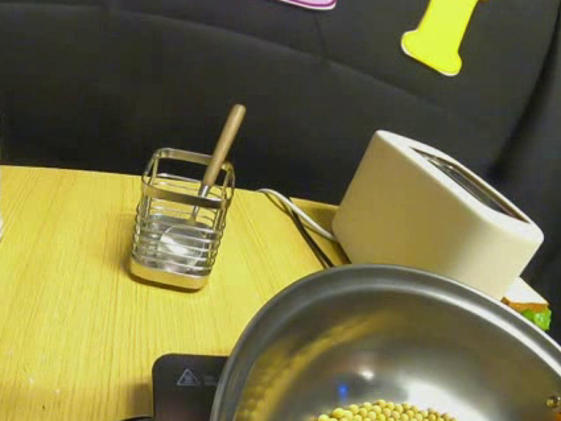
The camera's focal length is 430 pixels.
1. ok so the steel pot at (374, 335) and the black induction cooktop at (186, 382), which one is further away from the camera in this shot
The steel pot is the more distant one.
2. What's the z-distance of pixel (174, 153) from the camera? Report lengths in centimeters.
It's 39.5 cm away.
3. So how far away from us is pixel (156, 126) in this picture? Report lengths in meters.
Looks like 0.602 m.
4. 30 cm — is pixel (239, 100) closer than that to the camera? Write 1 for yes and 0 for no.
0
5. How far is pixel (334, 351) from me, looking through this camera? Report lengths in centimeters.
It's roughly 22.8 cm from the lens.
